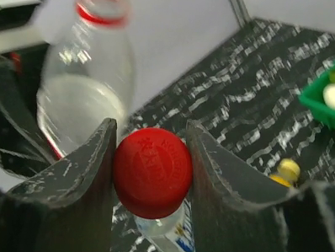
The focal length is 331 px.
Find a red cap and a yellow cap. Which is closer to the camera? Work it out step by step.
Red cap: at (153, 171), depth ≈ 11.8 cm
Yellow cap: at (288, 171), depth ≈ 53.5 cm
Compare the depths: 11.8 < 53.5
Answer: red cap
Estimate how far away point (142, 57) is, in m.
0.933
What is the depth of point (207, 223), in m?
0.091
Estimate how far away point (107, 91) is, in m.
0.213
